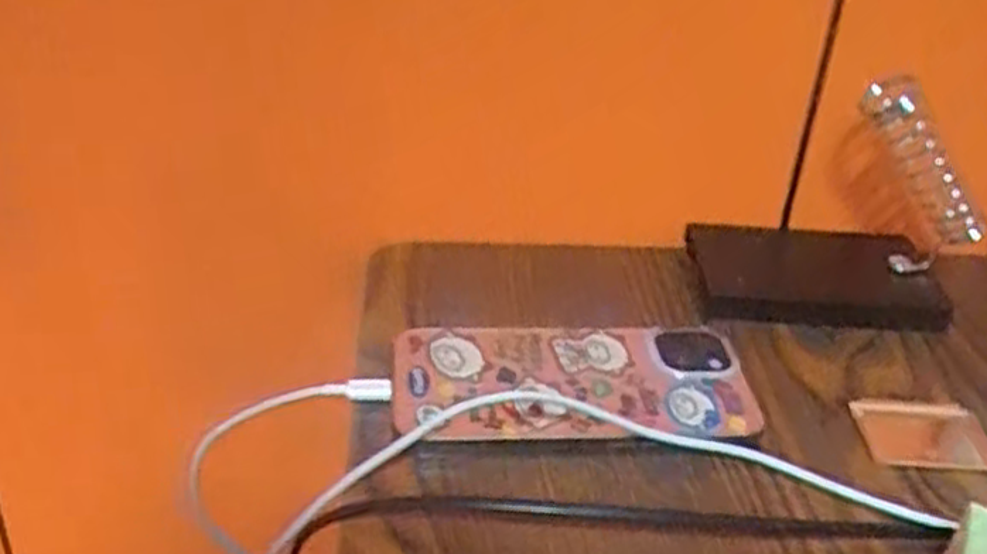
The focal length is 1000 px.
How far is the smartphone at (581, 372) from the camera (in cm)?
38.8
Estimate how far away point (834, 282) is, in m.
0.455
